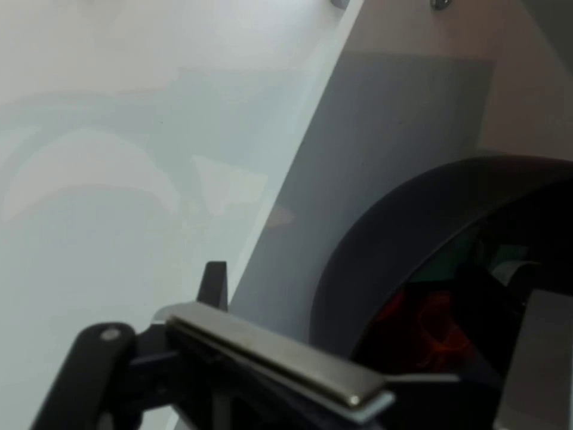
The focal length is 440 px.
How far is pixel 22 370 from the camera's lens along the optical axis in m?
0.266

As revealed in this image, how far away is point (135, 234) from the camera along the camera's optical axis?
25.1 cm

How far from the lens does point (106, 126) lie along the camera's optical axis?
0.215 m

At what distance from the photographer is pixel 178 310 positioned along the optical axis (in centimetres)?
11.3

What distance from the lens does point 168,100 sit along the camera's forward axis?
22.1 cm

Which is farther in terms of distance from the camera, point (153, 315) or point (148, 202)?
point (153, 315)

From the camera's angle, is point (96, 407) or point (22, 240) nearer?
point (96, 407)

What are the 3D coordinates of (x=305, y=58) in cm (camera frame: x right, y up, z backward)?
(1.0, 8.5, -23.9)

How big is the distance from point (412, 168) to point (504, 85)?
0.184 feet

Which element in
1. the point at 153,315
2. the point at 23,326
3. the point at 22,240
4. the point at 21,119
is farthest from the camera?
the point at 153,315

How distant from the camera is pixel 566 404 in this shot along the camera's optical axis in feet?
0.275

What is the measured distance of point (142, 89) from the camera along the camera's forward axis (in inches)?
8.41

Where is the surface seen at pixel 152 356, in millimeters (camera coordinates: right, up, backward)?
(-34, -36, -110)

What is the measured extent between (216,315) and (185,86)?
0.493ft

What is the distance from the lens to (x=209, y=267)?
0.153 metres

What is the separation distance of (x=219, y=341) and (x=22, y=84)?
0.547 ft

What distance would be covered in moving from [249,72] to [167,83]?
0.143 feet
